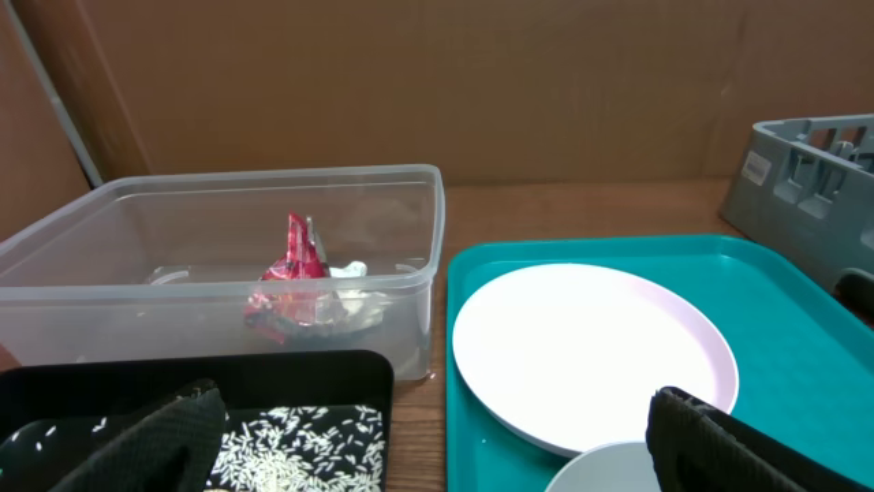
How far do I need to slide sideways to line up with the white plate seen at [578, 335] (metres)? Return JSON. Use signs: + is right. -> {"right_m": 0.107}
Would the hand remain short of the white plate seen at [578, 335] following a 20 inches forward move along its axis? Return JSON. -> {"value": false}
